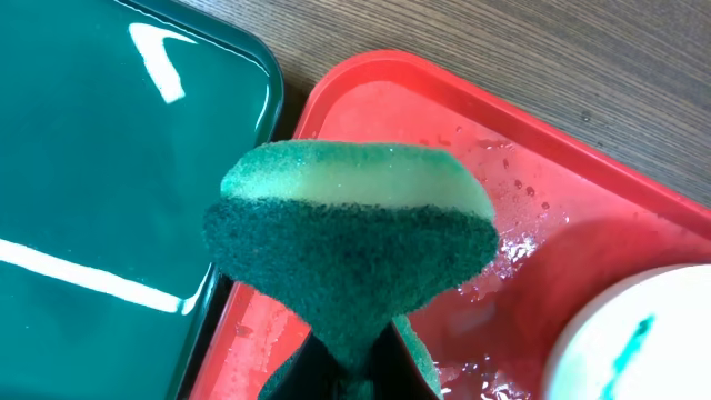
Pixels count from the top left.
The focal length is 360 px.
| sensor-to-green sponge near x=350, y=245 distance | 66 millimetres |
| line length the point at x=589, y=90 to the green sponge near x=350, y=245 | 233 millimetres |
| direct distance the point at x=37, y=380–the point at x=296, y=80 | 242 millimetres |
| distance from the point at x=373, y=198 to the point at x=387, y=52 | 143 millimetres |
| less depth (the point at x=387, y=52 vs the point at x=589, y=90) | The point at x=387, y=52 |
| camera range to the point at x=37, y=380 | 220 millimetres |
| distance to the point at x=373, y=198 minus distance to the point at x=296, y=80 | -135 millimetres |
